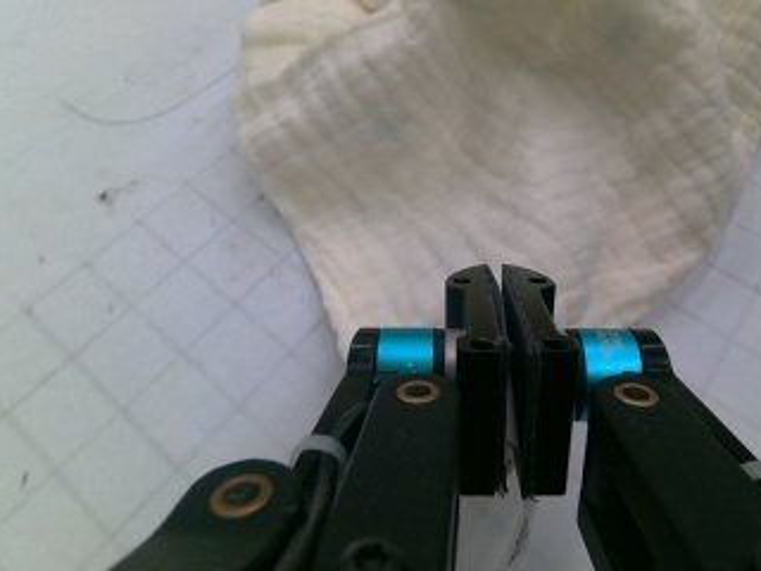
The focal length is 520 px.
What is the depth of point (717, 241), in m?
0.162
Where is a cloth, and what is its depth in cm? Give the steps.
Pixel: (476, 132)
Opposite edges: (262, 176), (743, 176)
Size in the image = 743 - 262 = 481 px
Physical size: about 14.9 cm
Depth = focal length * physical size / size in the image = 520 * 14.9 / 481 = 16.1 cm
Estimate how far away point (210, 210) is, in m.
0.168
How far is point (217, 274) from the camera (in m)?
0.157
